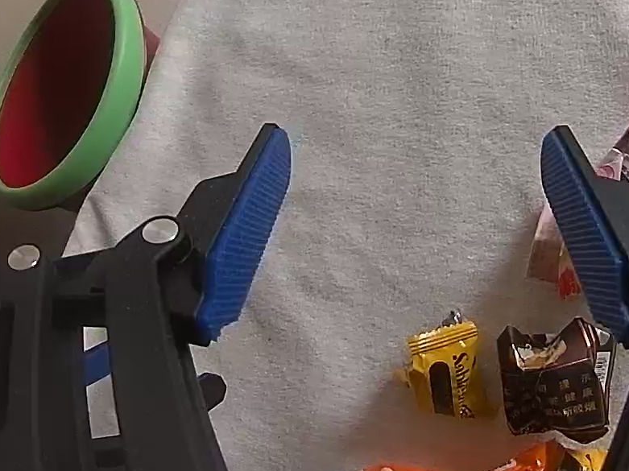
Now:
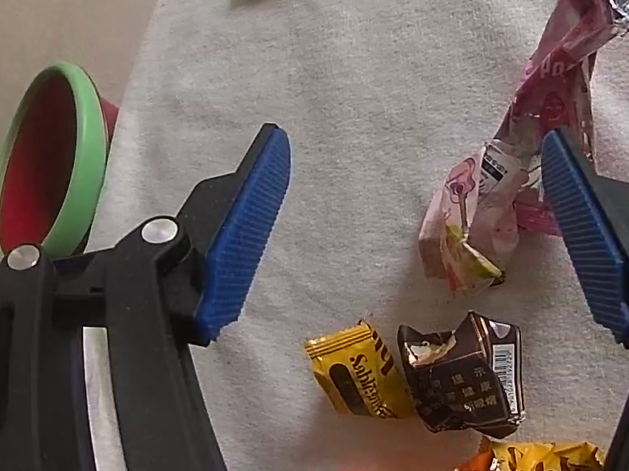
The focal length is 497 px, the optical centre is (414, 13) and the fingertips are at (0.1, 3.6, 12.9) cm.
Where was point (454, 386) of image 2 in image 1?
[559, 391]
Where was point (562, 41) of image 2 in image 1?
out of view
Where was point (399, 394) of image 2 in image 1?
[480, 392]
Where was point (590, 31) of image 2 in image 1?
out of view
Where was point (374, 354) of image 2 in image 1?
[473, 353]
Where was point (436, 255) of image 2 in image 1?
[550, 258]
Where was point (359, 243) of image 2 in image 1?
[452, 232]
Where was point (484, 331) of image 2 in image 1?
[591, 338]
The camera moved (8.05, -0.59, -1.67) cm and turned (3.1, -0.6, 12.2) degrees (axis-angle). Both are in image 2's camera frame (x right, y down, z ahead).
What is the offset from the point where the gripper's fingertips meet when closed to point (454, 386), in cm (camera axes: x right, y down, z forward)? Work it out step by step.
Match in image 1: (559, 391)
Lens distortion: too large to triangulate
Estimated depth ≈ 16.8 cm
Right of the camera ≈ 1.7 cm
Down from the camera ≈ 16.0 cm
Offset = (right, down, depth) - fingertips = (1.7, 16.0, 16.8) - (0.1, 3.6, 12.9) = (1.6, 12.4, 3.9) cm
Would the fingertips close on that exact spot? no
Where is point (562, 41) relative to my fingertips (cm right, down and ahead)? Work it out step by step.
Match in image 1: out of view, so can't triangulate
Estimated depth ≈ 20.9 cm
Right of the camera ≈ 6.4 cm
Down from the camera ≈ 1.2 cm
Offset = (right, down, depth) - fingertips = (6.4, 1.2, 20.9) - (0.1, 3.6, 12.9) = (6.3, -2.4, 8.0) cm
Would the fingertips close on that exact spot? no
